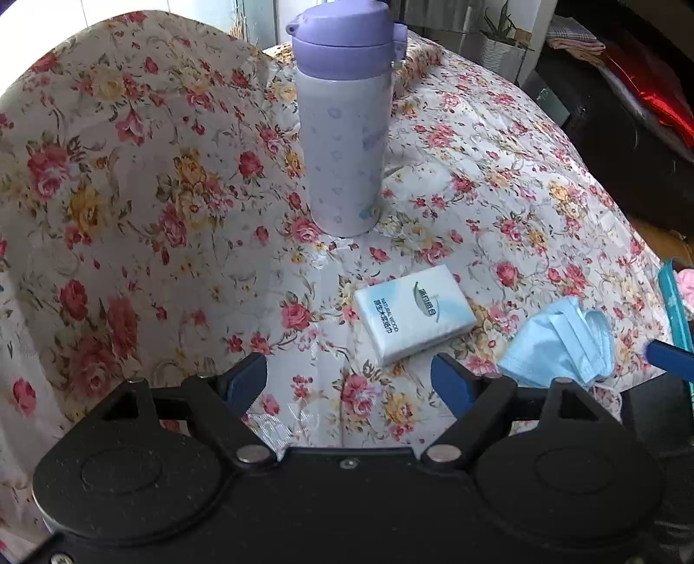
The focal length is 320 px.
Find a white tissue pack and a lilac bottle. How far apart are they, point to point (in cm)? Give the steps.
White tissue pack: at (408, 314), depth ~ 20.4 cm
Lilac bottle: at (345, 44), depth ~ 13.2 cm
Offset across the image ~ 14.6 cm
Depth offset = 20.4 - 13.2 = 7.2 cm
Distance = sqrt(offset across the image**2 + depth offset**2) = sqrt(14.6**2 + 7.2**2) = 16.3 cm
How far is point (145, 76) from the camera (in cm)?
15.0
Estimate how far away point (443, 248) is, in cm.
26.3
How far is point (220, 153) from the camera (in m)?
0.209
